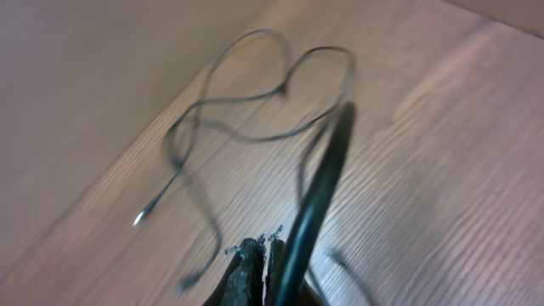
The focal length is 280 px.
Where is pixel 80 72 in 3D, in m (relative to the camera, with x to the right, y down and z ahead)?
(-0.302, -0.126, 0.436)

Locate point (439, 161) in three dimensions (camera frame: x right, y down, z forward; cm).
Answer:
(26.2, 1.4, 42.1)

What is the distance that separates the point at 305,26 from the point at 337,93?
6.83 inches

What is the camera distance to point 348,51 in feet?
1.720

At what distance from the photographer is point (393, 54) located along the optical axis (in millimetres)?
498

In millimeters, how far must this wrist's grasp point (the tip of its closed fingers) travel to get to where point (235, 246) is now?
389

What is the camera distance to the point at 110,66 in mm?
464

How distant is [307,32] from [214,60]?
0.676 ft

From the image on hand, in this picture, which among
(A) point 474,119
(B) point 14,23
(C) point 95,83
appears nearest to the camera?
(B) point 14,23

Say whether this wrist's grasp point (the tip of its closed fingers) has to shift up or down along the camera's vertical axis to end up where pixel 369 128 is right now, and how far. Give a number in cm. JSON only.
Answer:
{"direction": "up", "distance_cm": 7.4}

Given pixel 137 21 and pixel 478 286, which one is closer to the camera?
pixel 478 286

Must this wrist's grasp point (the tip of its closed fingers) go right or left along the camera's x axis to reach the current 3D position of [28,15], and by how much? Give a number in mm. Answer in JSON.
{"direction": "left", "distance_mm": 312}

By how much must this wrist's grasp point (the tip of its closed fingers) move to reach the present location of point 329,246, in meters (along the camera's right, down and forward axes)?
(0.092, 0.111, 0.327)

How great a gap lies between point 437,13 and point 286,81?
0.301 m

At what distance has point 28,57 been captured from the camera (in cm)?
37.9

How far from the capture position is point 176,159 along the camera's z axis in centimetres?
54.5

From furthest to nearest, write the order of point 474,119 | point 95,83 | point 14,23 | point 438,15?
1. point 438,15
2. point 95,83
3. point 474,119
4. point 14,23

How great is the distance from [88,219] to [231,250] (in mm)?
317

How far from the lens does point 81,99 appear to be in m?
0.460

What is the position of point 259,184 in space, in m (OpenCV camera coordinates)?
(-0.017, 0.057, 0.484)

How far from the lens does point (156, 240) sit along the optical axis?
1.636 ft

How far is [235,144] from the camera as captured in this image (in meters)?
0.521

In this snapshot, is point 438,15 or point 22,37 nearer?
point 22,37

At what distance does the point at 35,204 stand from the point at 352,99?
0.617m

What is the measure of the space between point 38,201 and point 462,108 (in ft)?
2.502

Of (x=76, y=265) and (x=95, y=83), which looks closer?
(x=95, y=83)

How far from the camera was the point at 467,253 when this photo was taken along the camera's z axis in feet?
1.226
